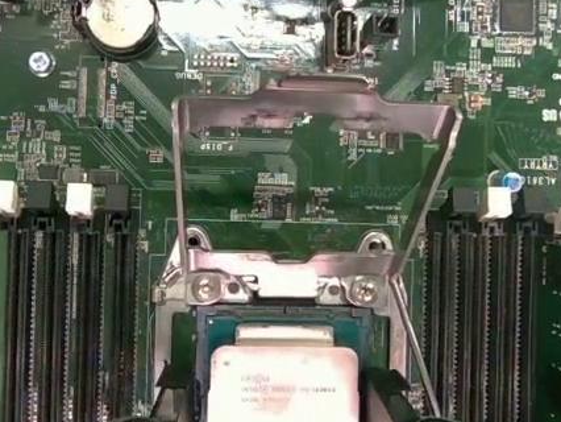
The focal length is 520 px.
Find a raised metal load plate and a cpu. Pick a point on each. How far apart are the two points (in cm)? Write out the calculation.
Raised metal load plate: pixel (311, 114), depth ≈ 16.1 cm
Cpu: pixel (283, 404), depth ≈ 15.0 cm
Gap across the image ≈ 8.5 cm
Depth gap = 16.1 − 15.0 = 1.1 cm
Straight-line distance = √(gap across the image² + depth gap²) = √(8.5² + 1.1²) = 8.6 cm
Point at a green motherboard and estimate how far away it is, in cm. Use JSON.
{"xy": [264, 166], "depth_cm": 16.0}
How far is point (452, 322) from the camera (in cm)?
16.0
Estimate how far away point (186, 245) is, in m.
0.156
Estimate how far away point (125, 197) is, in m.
0.141
